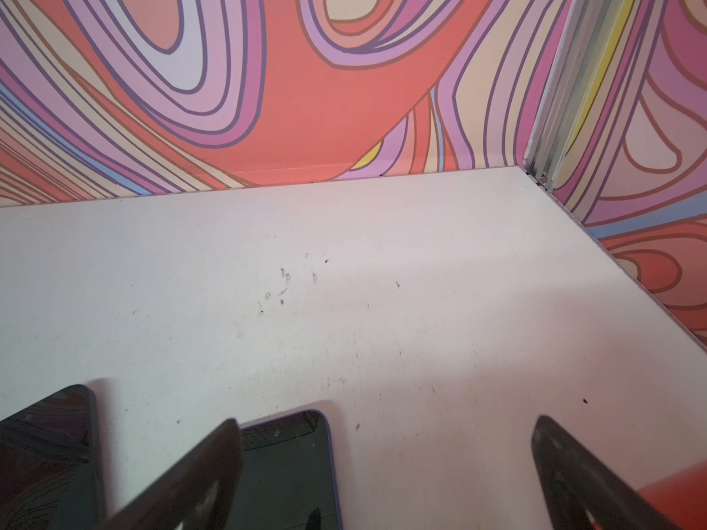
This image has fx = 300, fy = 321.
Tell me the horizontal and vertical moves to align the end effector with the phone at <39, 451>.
7.7 inches to the left, 2.8 inches down
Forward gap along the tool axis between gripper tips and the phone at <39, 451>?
approximately 1.5 inches
